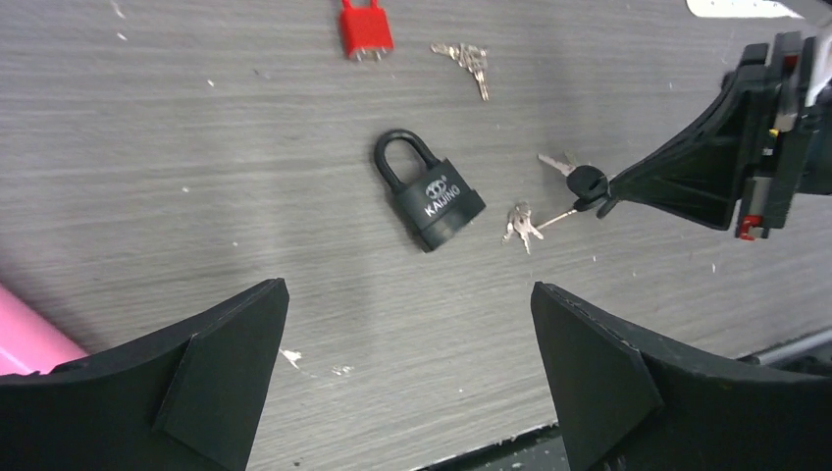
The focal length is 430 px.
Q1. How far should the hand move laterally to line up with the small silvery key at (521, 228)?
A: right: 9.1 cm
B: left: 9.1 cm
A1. A

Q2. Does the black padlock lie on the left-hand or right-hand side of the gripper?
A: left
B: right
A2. B

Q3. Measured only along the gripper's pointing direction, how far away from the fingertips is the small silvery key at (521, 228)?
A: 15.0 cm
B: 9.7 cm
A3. A

